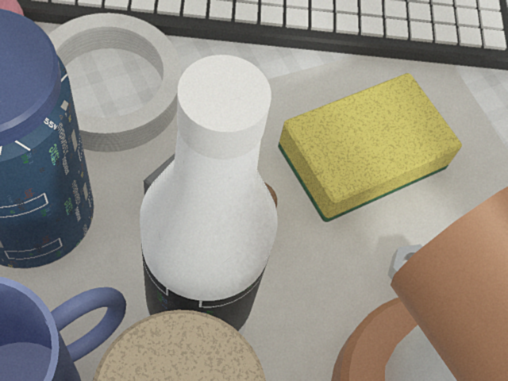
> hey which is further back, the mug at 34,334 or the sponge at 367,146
The sponge.
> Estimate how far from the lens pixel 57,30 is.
Approximately 19.2in.
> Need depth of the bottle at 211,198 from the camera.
Approximately 10.1in.
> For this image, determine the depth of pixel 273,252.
Approximately 17.9in.
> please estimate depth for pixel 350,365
Approximately 15.3in.
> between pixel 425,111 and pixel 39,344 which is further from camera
Pixel 425,111.
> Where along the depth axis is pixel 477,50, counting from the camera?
Approximately 21.0in.
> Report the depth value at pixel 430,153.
Approximately 18.3in.
